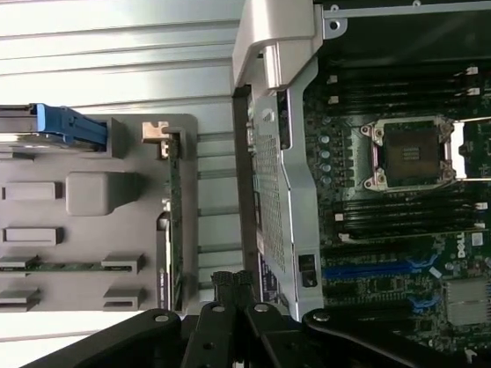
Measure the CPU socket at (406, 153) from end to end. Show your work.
Physical size: about 8.2 cm
Edges: (371, 156), (450, 151)
Size in pixels = sqrt((450 - 371)^2 + (156 - 151)^2) = 79 px
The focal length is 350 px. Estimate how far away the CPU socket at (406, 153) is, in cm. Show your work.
Distance from the camera = focal length * physical size / size in pixels = 350 * 8.2 / 79 = 36.3 cm
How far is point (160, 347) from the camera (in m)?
0.095
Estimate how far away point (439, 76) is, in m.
0.353
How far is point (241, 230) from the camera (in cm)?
35.8
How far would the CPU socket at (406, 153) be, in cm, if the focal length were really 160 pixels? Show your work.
Distance from the camera = focal length * physical size / size in pixels = 160 * 8.2 / 79 = 16.6 cm
